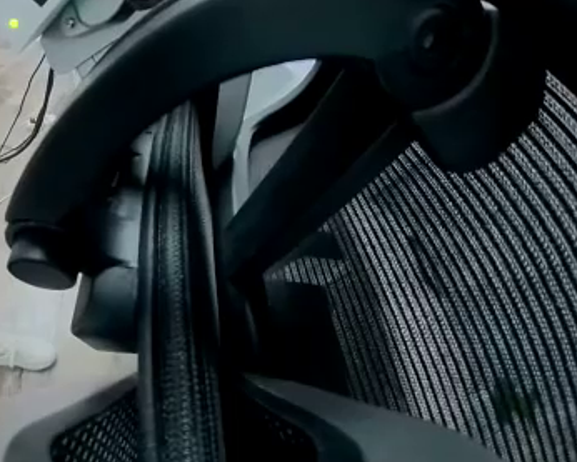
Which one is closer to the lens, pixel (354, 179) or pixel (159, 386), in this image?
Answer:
Pixel (159, 386) sits closer.
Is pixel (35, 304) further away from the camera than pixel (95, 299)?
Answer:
yep
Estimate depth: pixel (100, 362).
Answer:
Around 71.2 cm.
